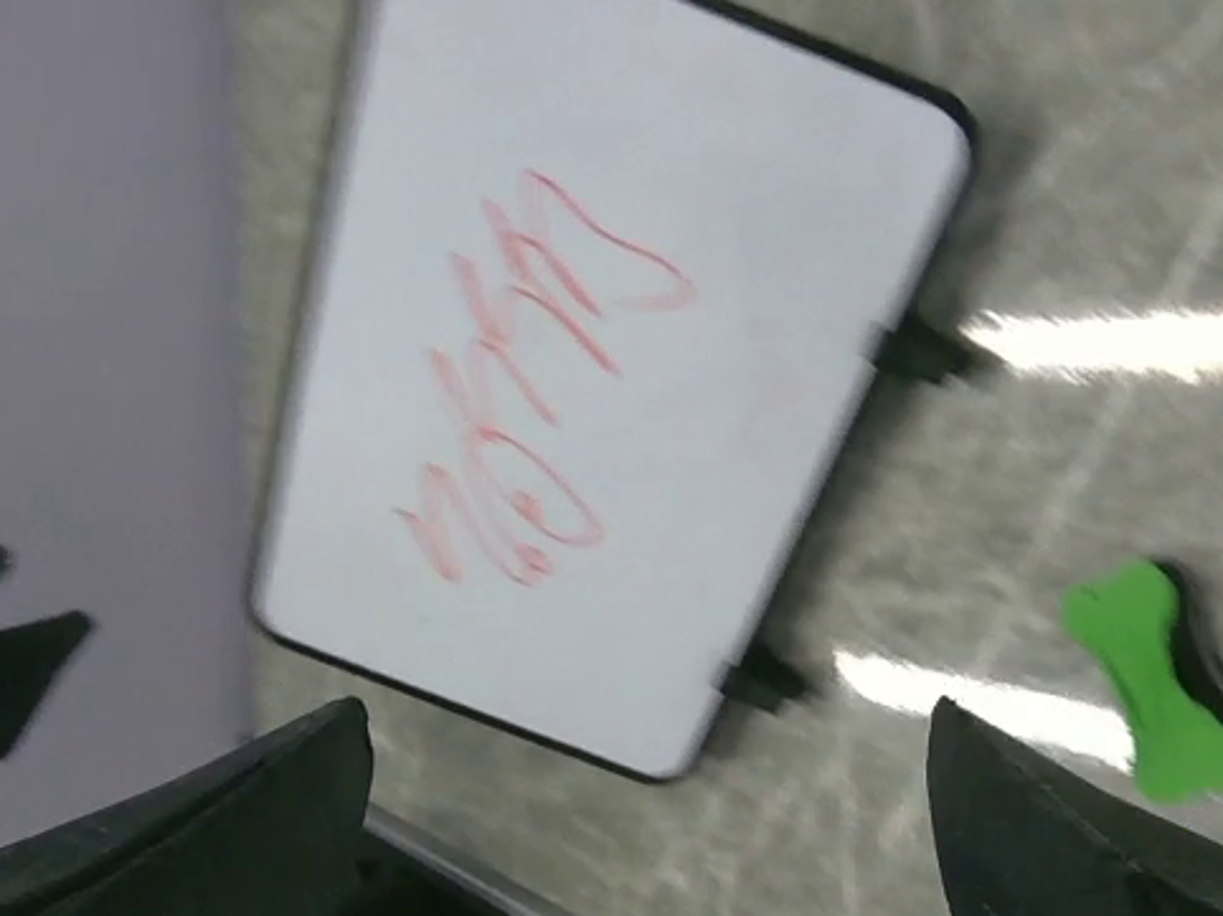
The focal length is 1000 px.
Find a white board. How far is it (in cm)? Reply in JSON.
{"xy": [627, 229], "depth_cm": 34.6}
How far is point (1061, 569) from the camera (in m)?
0.340
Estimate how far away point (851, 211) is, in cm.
33.5
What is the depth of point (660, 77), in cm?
32.4
